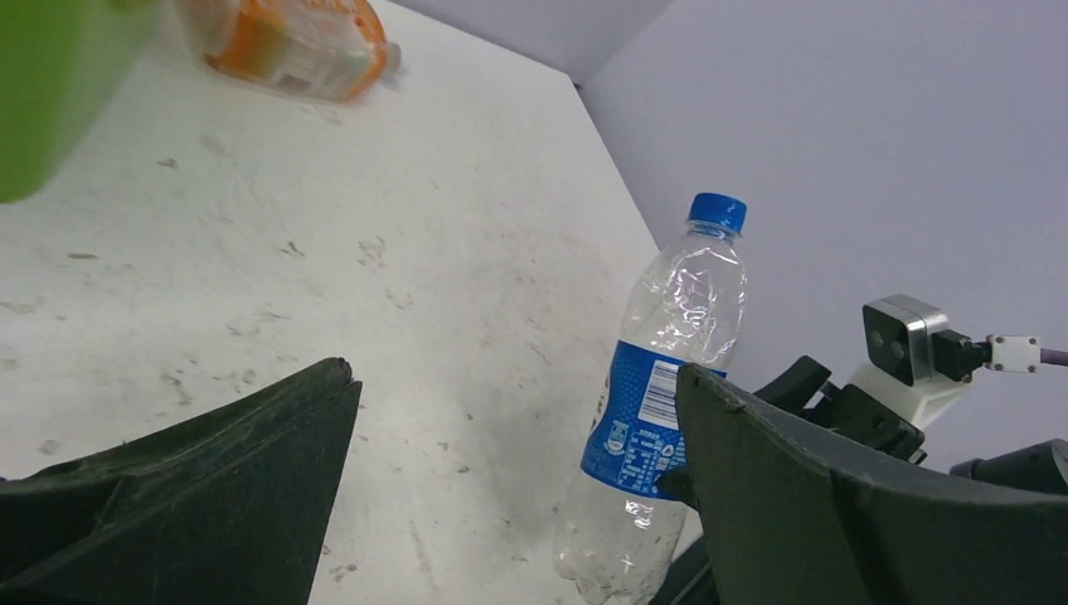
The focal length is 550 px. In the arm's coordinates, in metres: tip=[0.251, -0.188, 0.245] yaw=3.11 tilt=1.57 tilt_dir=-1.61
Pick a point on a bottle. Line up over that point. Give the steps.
Bottle: at (661, 405)
Going straight down, the gripper lands at: (223, 548)
Gap right in the picture ≈ 0.140 m
Gap up in the picture ≈ 0.061 m
Picture right, in the arm's axes = (cos(yaw), sin(yaw)) = (cos(3.11), sin(3.11)) = (-1.000, 0.032)
Picture up, in the arm's axes = (-sin(yaw), cos(yaw)) = (-0.032, -1.000)
Move = gap right · picture right + gap up · picture up = 0.140 · (-1.000, 0.032) + 0.061 · (-0.032, -1.000) = (-0.142, -0.057) m
Goal = tip + move = (0.251, -0.188) + (-0.142, -0.057) = (0.109, -0.245) m
Length of the move = √((-0.142)² + (-0.057)²) = 0.153 m
Already lined up (within 0.02 m)? 0.153 ≥ 0.02, so no
